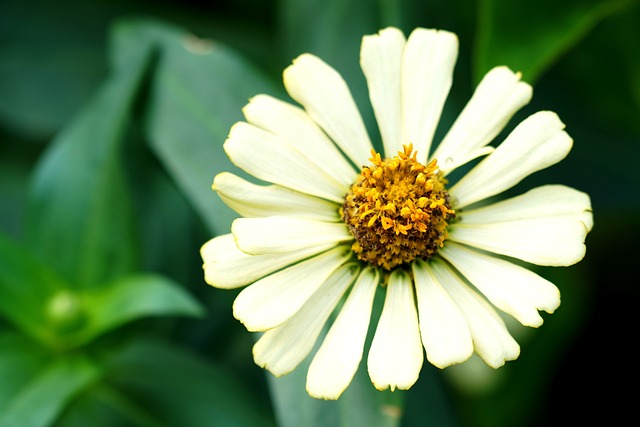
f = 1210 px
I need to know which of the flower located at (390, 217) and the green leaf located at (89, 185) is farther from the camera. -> green leaf
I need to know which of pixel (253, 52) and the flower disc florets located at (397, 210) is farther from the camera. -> pixel (253, 52)
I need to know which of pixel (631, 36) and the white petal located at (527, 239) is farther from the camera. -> pixel (631, 36)
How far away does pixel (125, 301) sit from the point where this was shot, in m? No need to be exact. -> 0.22
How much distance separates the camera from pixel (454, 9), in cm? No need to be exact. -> 25
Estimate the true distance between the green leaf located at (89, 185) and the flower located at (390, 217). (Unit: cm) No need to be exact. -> 7
